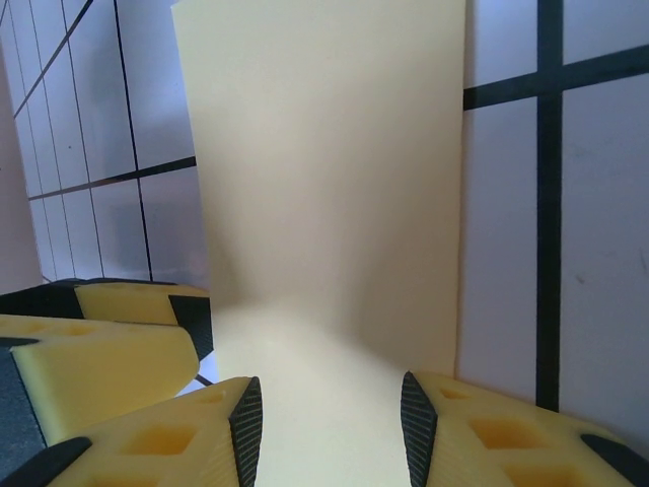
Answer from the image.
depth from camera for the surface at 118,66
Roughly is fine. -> 208 millimetres.
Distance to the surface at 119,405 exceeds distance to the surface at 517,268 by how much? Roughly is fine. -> 26 millimetres.
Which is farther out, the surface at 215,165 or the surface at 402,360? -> The surface at 215,165.
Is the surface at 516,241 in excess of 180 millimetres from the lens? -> No.
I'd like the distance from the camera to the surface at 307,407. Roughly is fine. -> 128 millimetres.
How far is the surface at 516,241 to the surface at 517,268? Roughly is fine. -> 5 millimetres.
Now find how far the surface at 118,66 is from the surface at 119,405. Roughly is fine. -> 182 millimetres.
